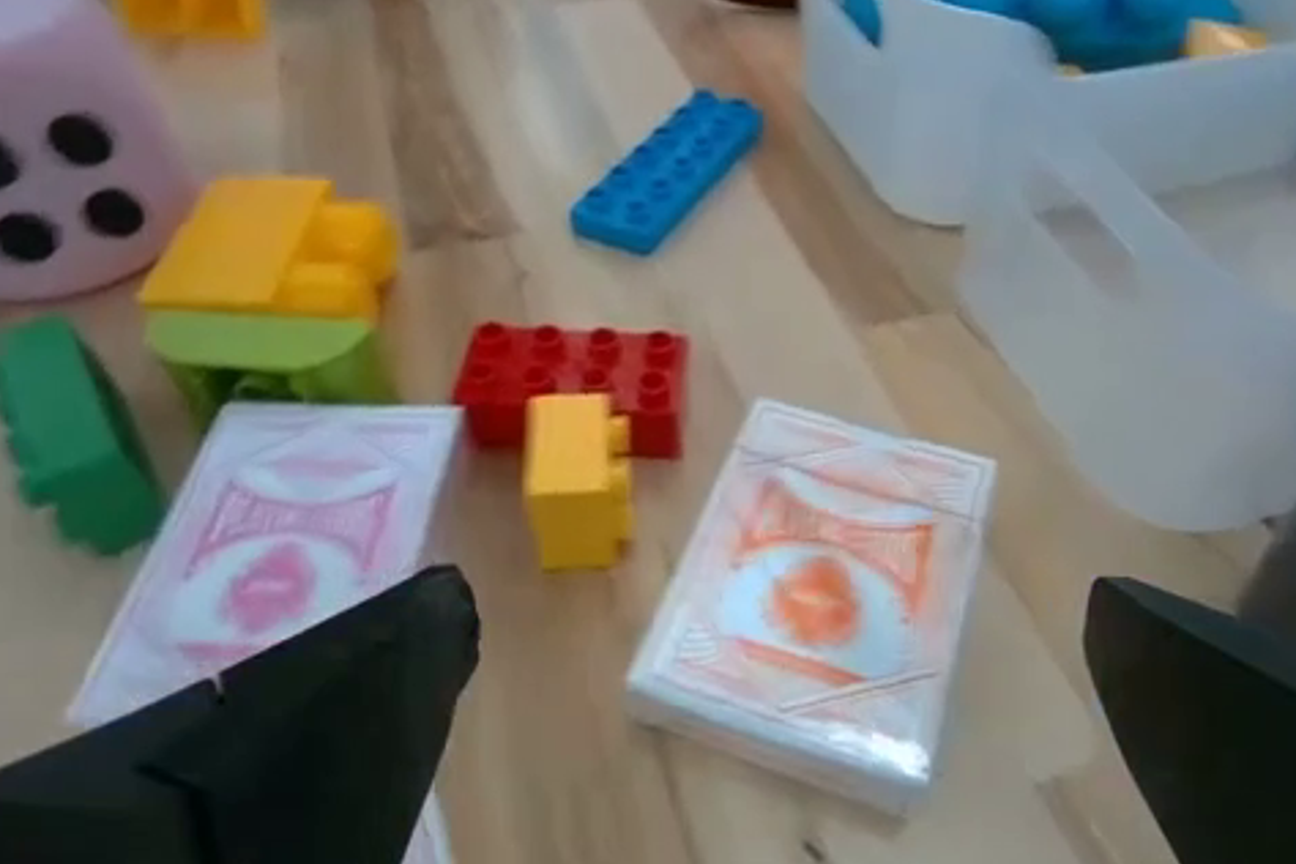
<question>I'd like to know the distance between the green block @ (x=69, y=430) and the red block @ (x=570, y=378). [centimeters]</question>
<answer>Approximately 12.4 cm.</answer>
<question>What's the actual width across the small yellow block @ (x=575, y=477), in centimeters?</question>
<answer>Approximately 2.5 cm.</answer>
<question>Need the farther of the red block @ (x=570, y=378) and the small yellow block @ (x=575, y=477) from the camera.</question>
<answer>The red block.</answer>
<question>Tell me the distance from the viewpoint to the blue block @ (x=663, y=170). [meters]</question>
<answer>Approximately 0.333 m.</answer>
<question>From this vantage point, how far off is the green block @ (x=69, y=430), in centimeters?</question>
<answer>Approximately 21.8 cm.</answer>
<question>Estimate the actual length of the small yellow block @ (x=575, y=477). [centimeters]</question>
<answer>Approximately 4.3 cm.</answer>
